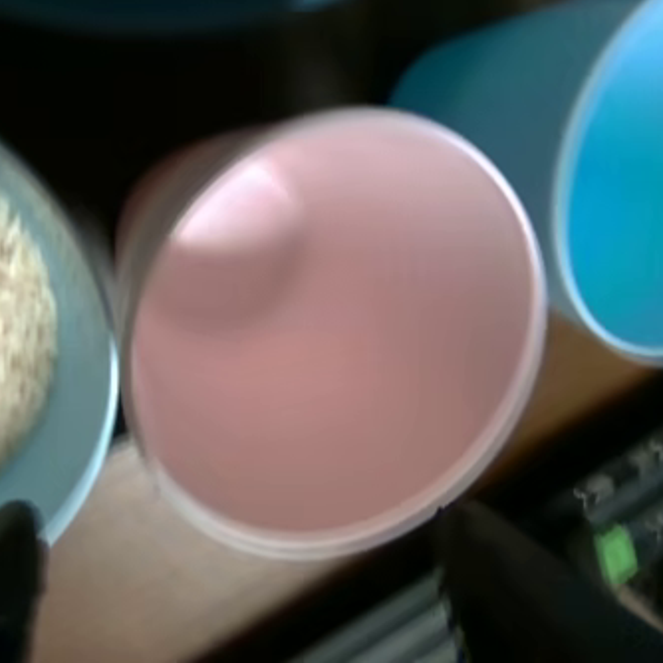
1. Which of the small pink cup at (352, 423) or the light-blue cup at (662, 104) would a wiper moving downward from the image's top border reach sooner?
Options: the light-blue cup | the small pink cup
the light-blue cup
2. Would the small pink cup at (352, 423) have to move rightward in the image to sit directly above or below the light-blue cup at (662, 104)?
Options: no | yes
yes
3. Which way would you flick the small pink cup at (352, 423), right or left from the camera's view, to shrink its gap to the light-blue cup at (662, 104)?
Options: right | left
right
